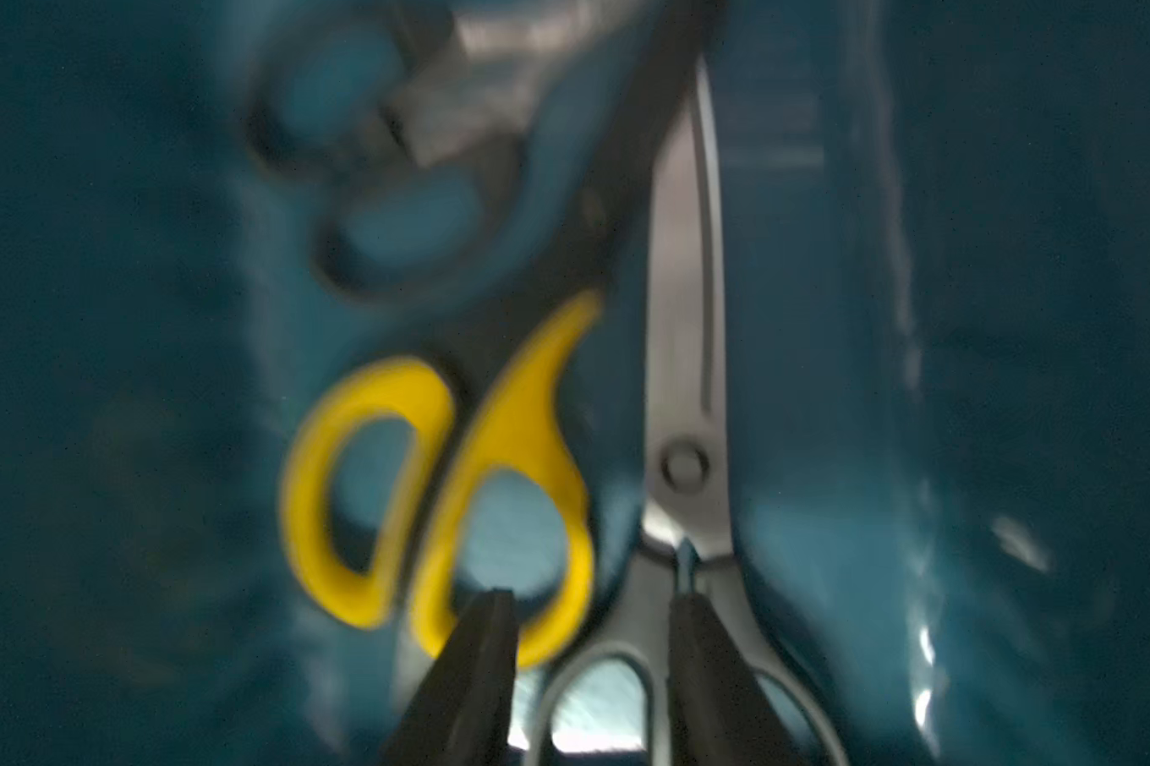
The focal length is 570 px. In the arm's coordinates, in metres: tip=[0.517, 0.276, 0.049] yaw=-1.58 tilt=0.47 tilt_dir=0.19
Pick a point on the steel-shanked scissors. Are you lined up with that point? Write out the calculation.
Steel-shanked scissors: at (687, 517)
Spot straight below the gripper: (604, 548)
Gap right in the image ≈ 0.018 m
Gap up in the image ≈ 0.007 m
Image right, in the arm's axes = (cos(yaw), sin(yaw)) = (cos(-1.58), sin(-1.58)) = (-0.009, -1.000)
Image up, in the arm's axes = (-sin(yaw), cos(yaw)) = (1.000, -0.009)
Move = gap right * image right + gap up * image up = 0.018 * (-0.009, -1.000) + 0.007 * (1.000, -0.009) = (0.007, -0.018) m
New position = tip + move = (0.517, 0.276) + (0.007, -0.018) = (0.524, 0.258) m
Distance to move = sqrt(0.007^2 + (-0.018)^2) = 0.019 m
Lined up (within 0.02 m)? 0.019 < 0.02, so yes
